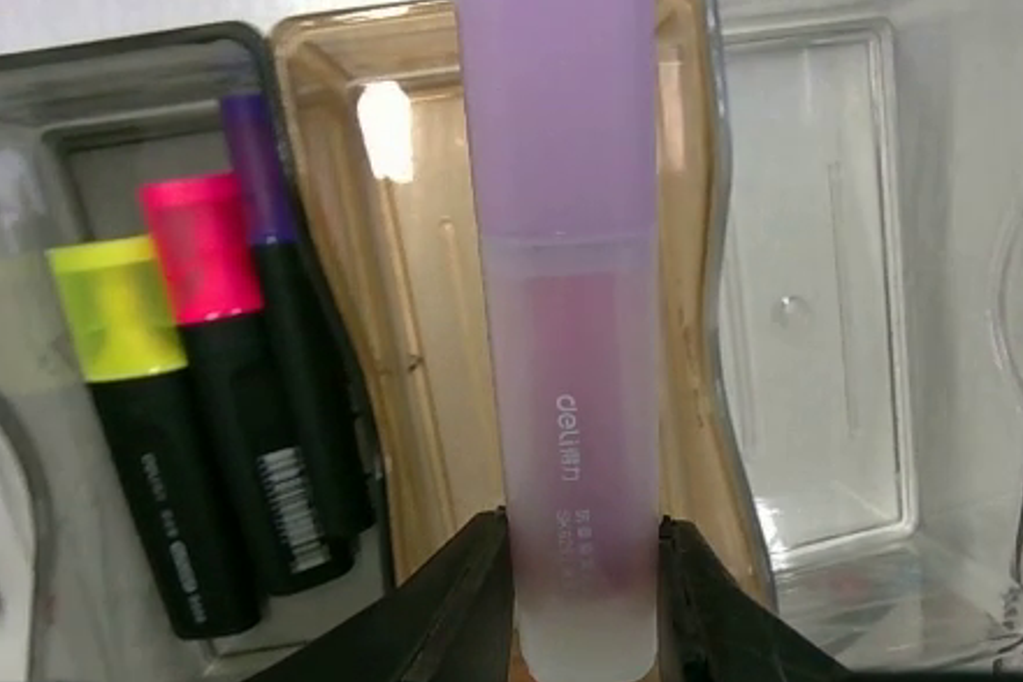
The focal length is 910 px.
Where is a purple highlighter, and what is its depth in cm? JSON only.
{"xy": [555, 216], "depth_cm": 11.5}
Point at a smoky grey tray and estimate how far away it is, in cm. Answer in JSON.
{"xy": [10, 172], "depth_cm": 20.5}
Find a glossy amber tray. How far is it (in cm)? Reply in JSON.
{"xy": [393, 332], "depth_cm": 23.6}
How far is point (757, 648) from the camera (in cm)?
8.9
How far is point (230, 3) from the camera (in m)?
0.22
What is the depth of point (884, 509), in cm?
27.6
